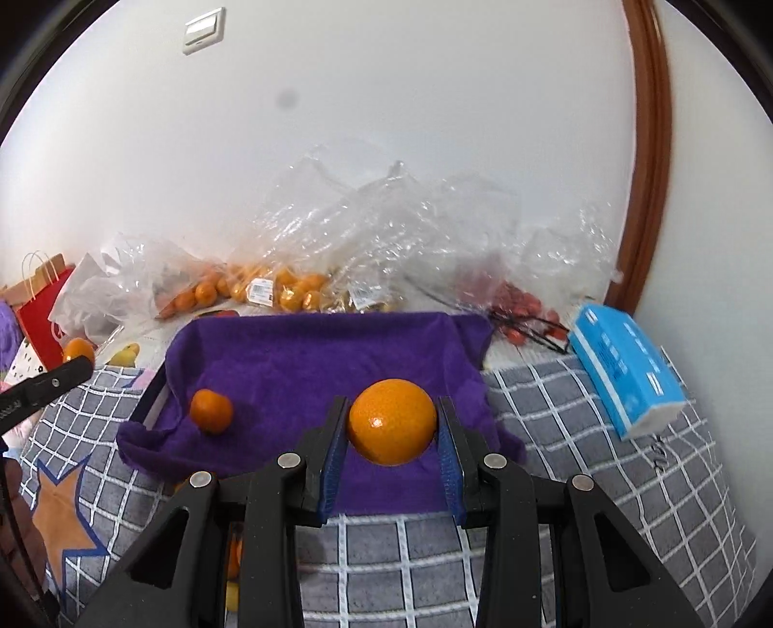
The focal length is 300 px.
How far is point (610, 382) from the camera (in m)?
0.243
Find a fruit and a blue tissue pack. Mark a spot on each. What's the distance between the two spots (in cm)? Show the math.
Fruit: pixel (393, 419), depth ~ 9.6 cm
Blue tissue pack: pixel (640, 393), depth ~ 19.7 cm
Gap in the image plane ~ 22.8 cm
Depth gap = 19.7 - 9.6 = 10.1 cm
Straight-line distance = sqrt(gap in the image plane**2 + depth gap**2) = sqrt(22.8**2 + 10.1**2) = 24.9 cm
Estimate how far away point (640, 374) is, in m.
0.208
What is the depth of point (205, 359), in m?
0.311
